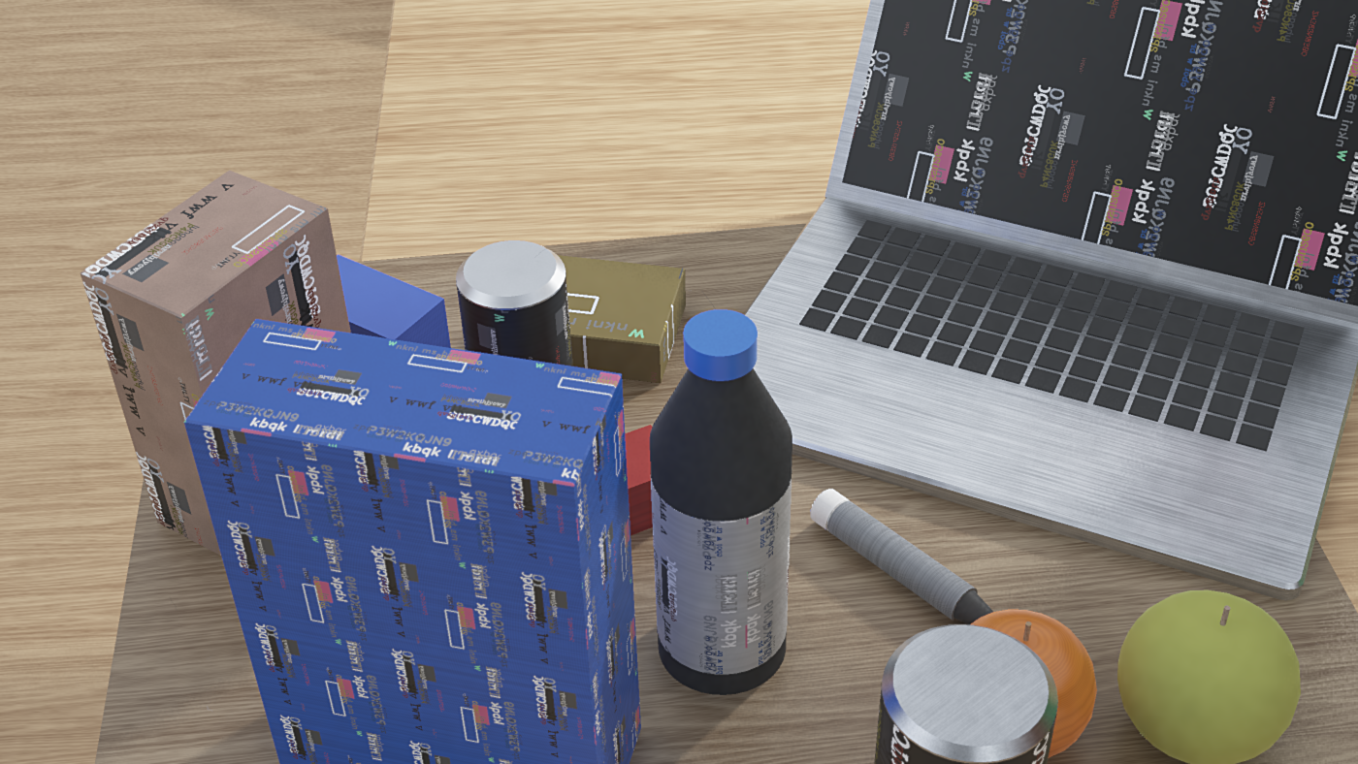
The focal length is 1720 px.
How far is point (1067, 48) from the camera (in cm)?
102.2
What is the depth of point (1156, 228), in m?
1.01
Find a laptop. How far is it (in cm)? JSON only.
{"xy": [1088, 272], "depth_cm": 101.9}
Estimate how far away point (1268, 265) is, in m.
0.99
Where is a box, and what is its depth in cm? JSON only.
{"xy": [624, 315], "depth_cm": 97.0}
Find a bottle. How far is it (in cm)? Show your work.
Location: (721, 514)
Edge pixels: (652, 502), (790, 502)
Apparent size = 790 − 652 = 138 px
Real size ≈ 5.9 cm
Depth = focal length × real size / apparent size = 1720 × 5.9 / 138 = 73.5 cm
